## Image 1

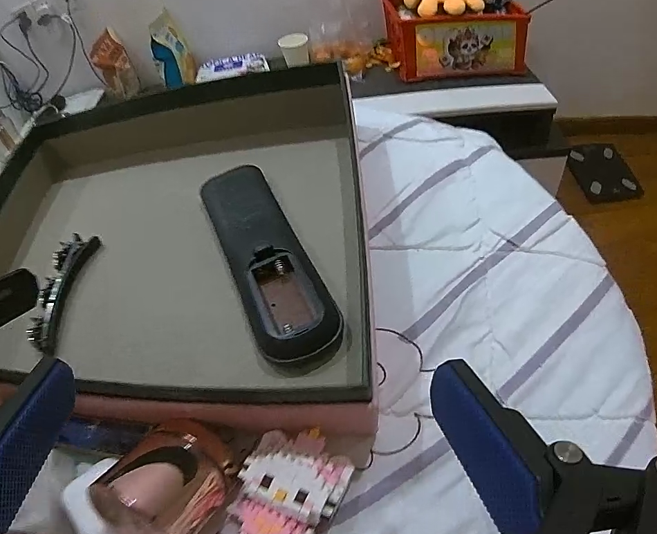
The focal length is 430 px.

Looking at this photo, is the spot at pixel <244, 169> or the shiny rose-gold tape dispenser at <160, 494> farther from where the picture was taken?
The spot at pixel <244, 169>
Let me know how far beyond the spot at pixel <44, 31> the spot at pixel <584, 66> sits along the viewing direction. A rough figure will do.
24 cm
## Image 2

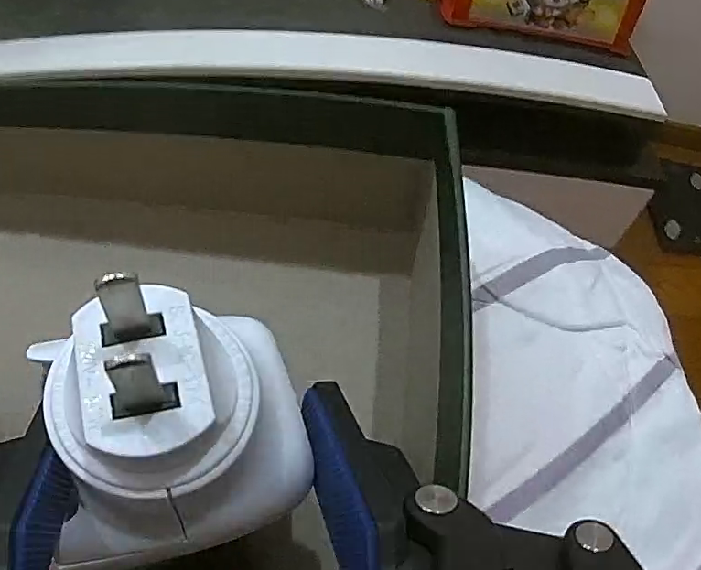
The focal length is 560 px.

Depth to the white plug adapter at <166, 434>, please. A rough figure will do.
8 cm
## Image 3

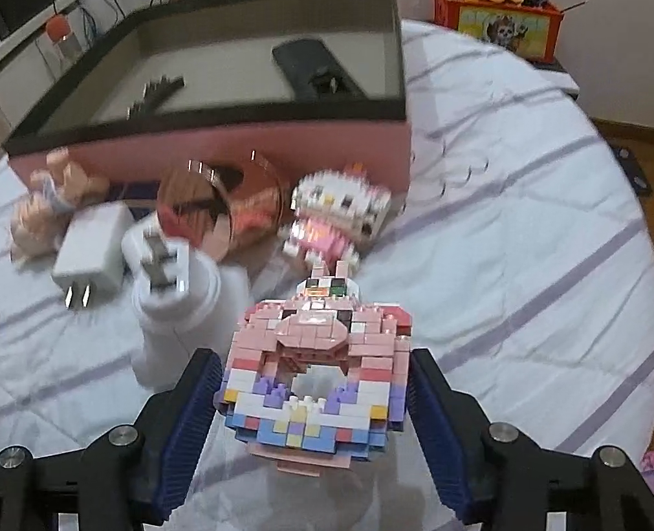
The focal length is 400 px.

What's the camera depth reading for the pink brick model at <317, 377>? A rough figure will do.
16 cm
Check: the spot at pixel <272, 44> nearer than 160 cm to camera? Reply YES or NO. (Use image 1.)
YES
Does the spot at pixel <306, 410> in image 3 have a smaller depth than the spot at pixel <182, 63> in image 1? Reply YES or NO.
YES
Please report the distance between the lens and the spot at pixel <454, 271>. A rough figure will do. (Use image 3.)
18 cm
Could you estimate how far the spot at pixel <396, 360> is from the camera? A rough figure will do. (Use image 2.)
17 cm
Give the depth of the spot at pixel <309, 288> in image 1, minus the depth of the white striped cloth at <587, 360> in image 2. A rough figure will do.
4 cm
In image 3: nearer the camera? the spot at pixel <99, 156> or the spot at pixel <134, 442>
The spot at pixel <134, 442>
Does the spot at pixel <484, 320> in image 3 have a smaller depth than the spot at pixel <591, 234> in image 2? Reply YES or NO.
YES
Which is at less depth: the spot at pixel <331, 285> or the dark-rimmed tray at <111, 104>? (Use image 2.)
The dark-rimmed tray at <111, 104>
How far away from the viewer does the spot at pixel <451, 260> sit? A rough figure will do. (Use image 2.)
14 cm
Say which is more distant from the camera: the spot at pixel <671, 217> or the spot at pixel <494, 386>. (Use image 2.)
The spot at pixel <671, 217>
